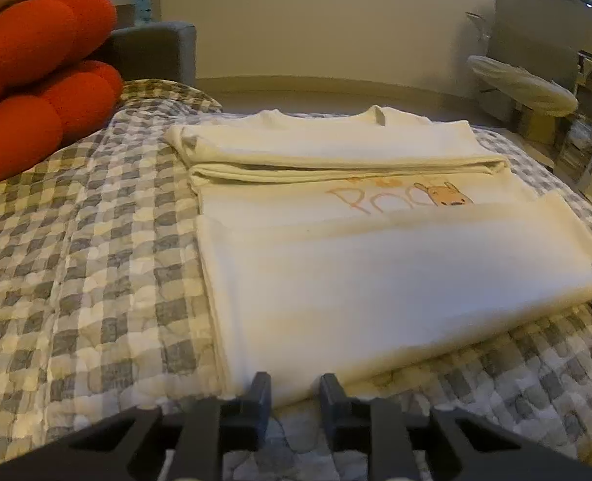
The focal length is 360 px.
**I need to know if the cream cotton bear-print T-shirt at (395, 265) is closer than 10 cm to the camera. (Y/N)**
N

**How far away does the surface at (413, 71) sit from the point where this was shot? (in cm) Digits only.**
216.6

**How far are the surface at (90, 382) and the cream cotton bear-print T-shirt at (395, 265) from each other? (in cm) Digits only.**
20.3

